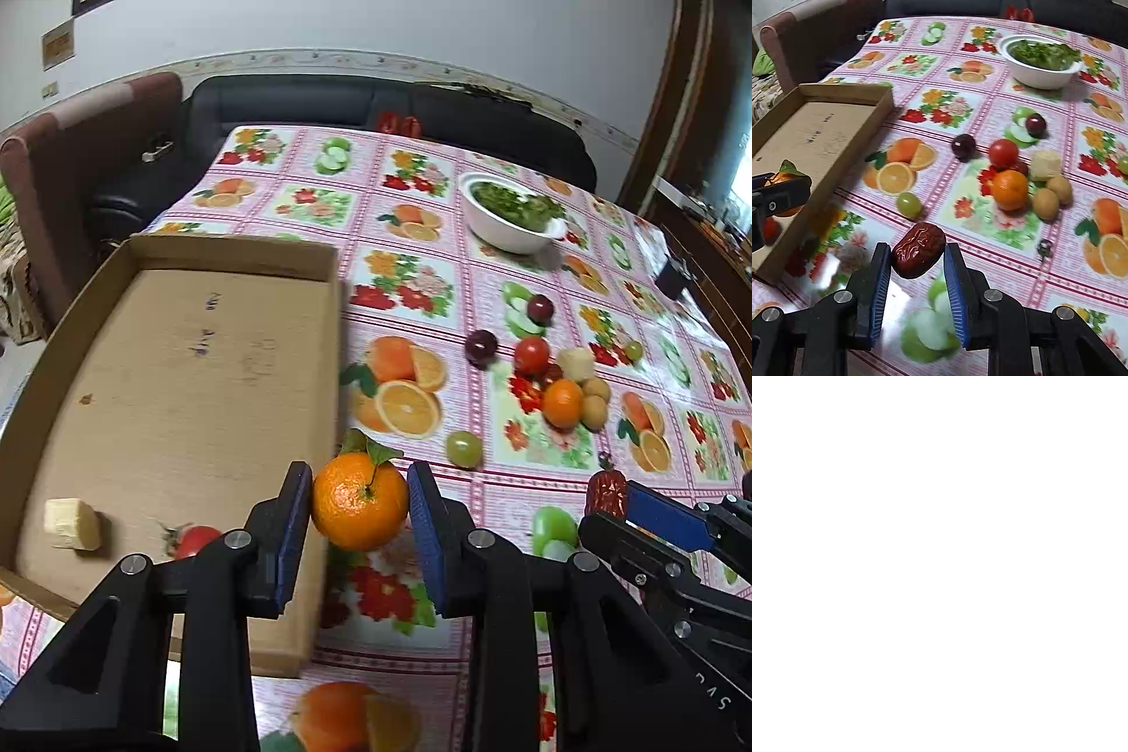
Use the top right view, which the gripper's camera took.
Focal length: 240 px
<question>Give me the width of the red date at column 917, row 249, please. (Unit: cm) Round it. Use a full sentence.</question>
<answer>Edge to edge, the red date at column 917, row 249 spans 2 centimetres.</answer>
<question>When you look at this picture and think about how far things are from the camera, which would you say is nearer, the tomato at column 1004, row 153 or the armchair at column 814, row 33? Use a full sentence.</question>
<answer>The tomato at column 1004, row 153 and the armchair at column 814, row 33 differ in depth, and the closer of them is the tomato.</answer>
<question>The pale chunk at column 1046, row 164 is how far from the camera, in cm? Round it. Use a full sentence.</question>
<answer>The range from the camera to the pale chunk at column 1046, row 164 is 21 centimetres.</answer>
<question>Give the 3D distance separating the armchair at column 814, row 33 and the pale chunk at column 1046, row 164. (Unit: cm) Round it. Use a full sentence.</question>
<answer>The estimated distance from the pale chunk at column 1046, row 164 to the armchair at column 814, row 33 is 148 centimetres.</answer>
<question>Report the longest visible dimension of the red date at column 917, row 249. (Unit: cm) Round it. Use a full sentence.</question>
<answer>Measured along its longest side, the red date at column 917, row 249 is about 3 centimetres.</answer>
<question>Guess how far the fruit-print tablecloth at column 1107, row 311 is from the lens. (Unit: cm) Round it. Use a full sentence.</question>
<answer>From the viewpoint of this photo, the fruit-print tablecloth at column 1107, row 311 is 14 centimetres away.</answer>
